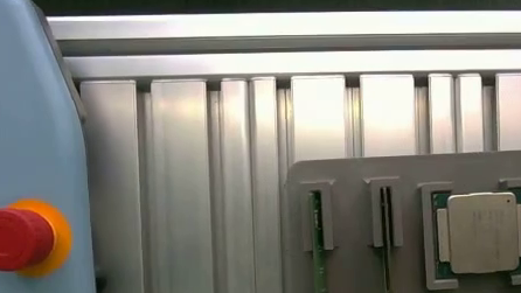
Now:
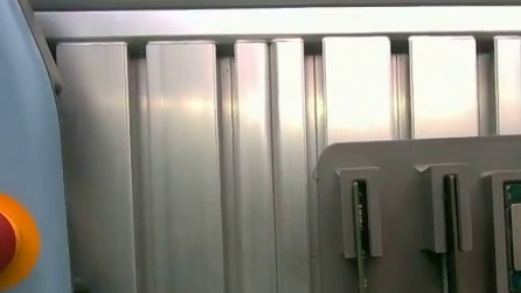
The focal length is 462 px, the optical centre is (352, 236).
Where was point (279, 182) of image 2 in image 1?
[257, 190]
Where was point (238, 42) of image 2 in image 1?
[224, 80]
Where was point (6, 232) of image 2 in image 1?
[47, 232]
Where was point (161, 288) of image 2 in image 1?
[163, 276]
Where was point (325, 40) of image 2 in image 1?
[293, 78]
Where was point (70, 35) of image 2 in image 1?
[91, 75]
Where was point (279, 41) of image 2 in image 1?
[256, 79]
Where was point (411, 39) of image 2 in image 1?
[362, 76]
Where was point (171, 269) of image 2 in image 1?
[170, 260]
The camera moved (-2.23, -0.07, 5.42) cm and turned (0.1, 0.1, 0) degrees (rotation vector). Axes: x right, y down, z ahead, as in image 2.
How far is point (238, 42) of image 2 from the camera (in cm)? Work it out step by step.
In image 1: (224, 80)
Lens distortion: small
Without the rotation = (224, 80) rotated by (-0.1, -0.1, 0) degrees = (223, 81)
Shift in y = 81 - 42 = 39 px
Pixels from centre = 81 - 236 = -155 px
Depth = (focal length * move down - pixels from centre * move ahead) / shift = (462 * (-0.07) - (-155) * 5.42) / 39 = (-32.34 - (-840.1)) / 39 = 807.76 / 39 = 20.7 cm
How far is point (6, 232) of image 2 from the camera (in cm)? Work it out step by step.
In image 1: (47, 232)
Lens distortion: too large to triangulate
Depth ≈ 15.8 cm
